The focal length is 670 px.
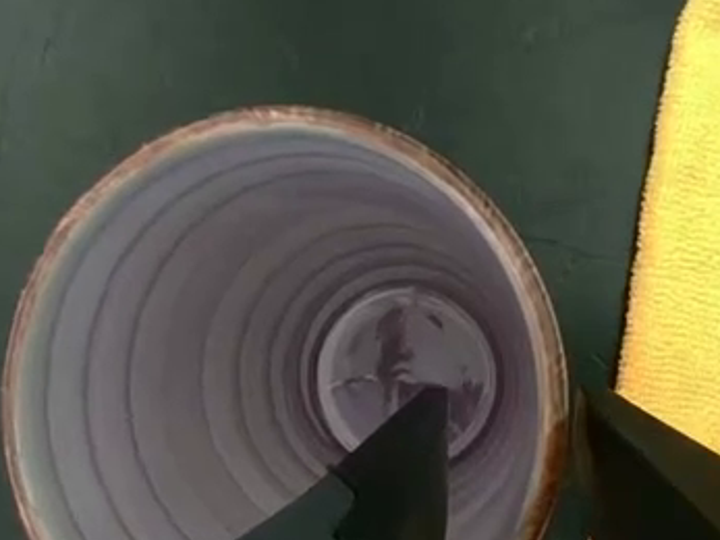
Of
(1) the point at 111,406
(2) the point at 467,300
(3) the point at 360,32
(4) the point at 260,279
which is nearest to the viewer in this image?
(1) the point at 111,406

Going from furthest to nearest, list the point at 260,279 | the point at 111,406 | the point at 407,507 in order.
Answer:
1. the point at 260,279
2. the point at 111,406
3. the point at 407,507

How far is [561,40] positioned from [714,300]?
0.085 m

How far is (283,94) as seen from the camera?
215 millimetres

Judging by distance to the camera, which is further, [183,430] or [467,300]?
[467,300]

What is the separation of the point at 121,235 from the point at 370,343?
0.085m

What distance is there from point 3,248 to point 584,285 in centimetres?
18.8

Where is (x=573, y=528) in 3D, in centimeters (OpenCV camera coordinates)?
(5.8, 7.0, 17.4)

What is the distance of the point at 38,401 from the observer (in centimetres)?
11.2

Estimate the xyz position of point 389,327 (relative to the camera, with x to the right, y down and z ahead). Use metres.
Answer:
(0.008, 0.015, 0.182)

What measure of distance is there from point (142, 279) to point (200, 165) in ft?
0.085

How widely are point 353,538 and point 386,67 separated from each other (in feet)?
0.553

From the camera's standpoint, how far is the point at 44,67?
24.2cm

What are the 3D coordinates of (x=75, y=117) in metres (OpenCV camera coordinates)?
(-0.092, -0.050, 0.236)

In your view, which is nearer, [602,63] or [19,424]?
[19,424]

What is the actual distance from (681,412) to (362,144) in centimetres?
12.0

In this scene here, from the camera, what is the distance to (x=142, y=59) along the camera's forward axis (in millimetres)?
231

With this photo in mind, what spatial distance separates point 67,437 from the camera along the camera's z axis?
11.5 centimetres

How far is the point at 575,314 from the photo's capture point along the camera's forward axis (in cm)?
18.1

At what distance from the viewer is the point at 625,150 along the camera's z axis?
0.182 metres

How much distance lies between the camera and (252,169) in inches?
4.54

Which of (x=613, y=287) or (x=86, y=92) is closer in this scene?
(x=613, y=287)

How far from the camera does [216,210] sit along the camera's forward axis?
4.84 inches
